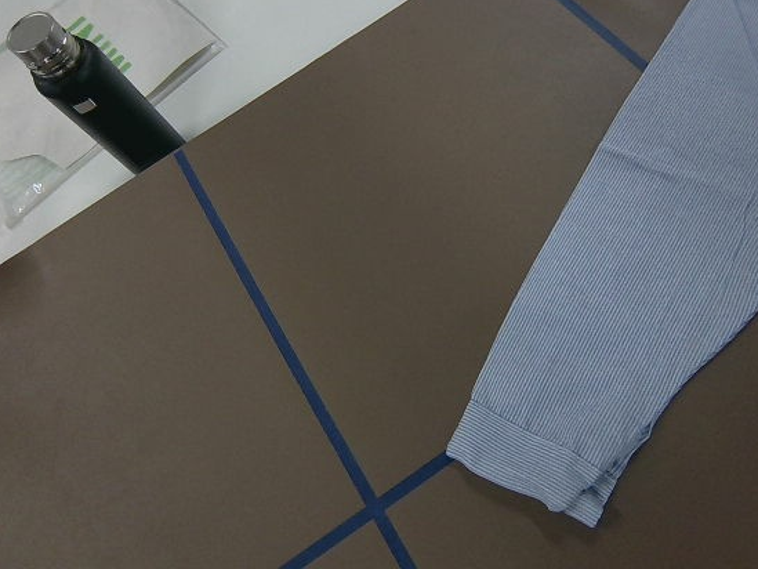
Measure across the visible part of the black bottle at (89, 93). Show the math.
True span ≈ 6.4 cm
Opposite edges: (68, 115), (115, 68)
Apparent span = √((115 - 68)² + (115 - 68)²) = 66 px
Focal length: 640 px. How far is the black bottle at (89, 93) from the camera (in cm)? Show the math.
Depth = focal length × true span / apparent span = 640 × 6.4 / 66 = 62.1 cm
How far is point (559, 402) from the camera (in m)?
0.477
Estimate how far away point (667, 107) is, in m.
0.561
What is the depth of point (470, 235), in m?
0.549
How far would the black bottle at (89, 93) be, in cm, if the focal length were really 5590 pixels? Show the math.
Depth = focal length × true span / apparent span = 5590 × 6.4 / 66 = 542.1 cm
